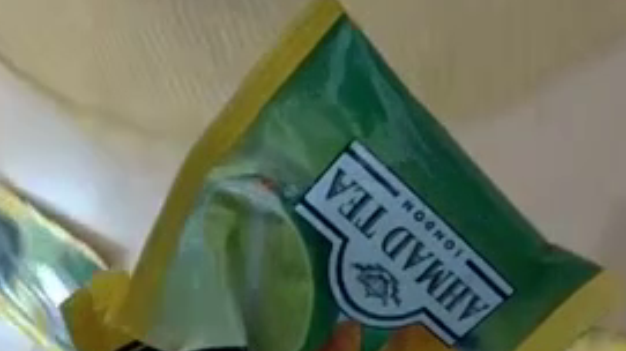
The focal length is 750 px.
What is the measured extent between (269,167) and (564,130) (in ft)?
0.387

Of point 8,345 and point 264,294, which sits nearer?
point 264,294

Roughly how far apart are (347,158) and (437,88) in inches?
4.41

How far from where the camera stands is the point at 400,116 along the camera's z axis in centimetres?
10.2

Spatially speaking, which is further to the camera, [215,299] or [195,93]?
[195,93]

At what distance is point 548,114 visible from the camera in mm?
197

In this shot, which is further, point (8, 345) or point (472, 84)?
point (8, 345)

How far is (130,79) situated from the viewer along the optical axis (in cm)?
25.5

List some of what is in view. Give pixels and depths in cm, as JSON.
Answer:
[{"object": "yellow-green tea packet", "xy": [363, 282], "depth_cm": 10.5}]

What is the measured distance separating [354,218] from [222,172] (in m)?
0.019

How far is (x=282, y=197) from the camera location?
98 mm

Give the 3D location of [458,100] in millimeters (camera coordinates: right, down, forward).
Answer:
(36, -19, 206)

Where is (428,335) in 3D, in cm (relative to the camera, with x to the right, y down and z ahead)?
(1.6, 2.3, 10.9)

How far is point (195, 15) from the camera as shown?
0.775ft

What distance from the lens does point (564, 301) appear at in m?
0.114

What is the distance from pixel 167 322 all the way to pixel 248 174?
22 mm

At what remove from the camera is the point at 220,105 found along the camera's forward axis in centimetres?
24.1

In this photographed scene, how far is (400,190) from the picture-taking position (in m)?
0.104
